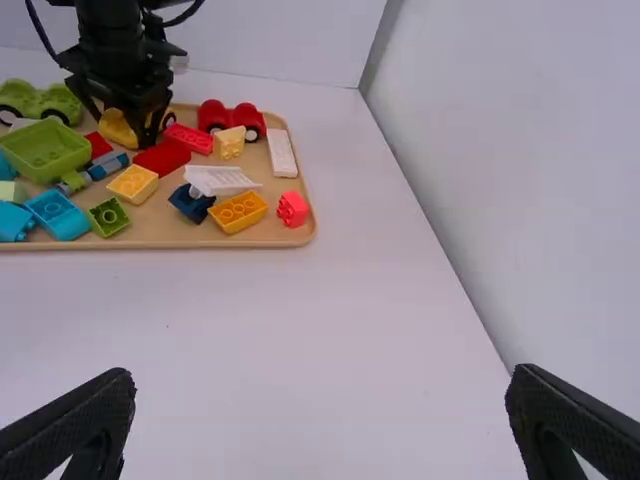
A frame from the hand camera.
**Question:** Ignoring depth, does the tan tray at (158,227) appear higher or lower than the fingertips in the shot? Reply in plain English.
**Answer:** The tan tray at (158,227) is higher in the shot.

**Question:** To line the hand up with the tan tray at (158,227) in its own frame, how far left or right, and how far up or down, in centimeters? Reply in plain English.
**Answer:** To center the tan tray at (158,227) on the tool axis, the gripper moves 18.0 centimetres left and 9.7 centimetres down.

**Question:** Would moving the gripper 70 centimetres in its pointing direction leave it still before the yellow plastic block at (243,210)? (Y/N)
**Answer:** N

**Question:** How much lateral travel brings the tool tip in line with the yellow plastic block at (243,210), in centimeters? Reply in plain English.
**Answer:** Lining my fingers up with the yellow plastic block at (243,210) takes a sideways move of 9.1 centimetres left.

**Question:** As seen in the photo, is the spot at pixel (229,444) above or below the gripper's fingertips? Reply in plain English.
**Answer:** The spot at pixel (229,444) appears below the gripper's fingertips in the photo.

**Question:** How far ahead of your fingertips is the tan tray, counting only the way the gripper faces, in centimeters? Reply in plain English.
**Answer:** The forward offset of the tan tray from the gripper's fingertips along the gripper's pointing direction is 32.3 centimetres.

